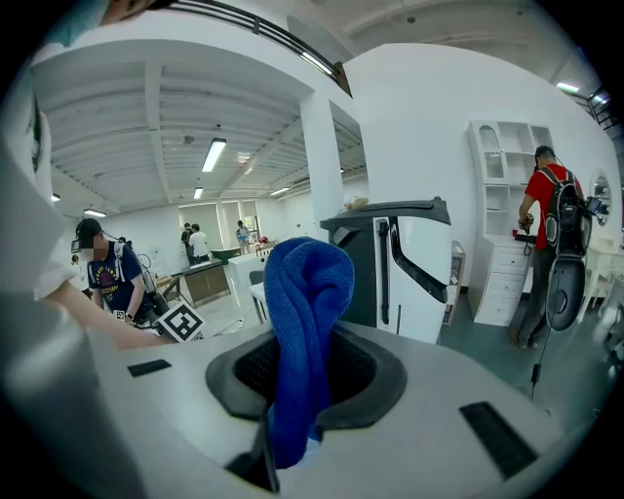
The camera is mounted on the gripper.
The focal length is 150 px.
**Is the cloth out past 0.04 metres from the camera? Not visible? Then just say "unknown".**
Yep.

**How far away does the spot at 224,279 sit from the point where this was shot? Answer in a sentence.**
The depth is 2.69 metres.

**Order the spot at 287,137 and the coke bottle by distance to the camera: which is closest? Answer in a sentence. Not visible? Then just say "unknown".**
unknown

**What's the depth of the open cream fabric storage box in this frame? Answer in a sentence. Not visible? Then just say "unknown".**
unknown

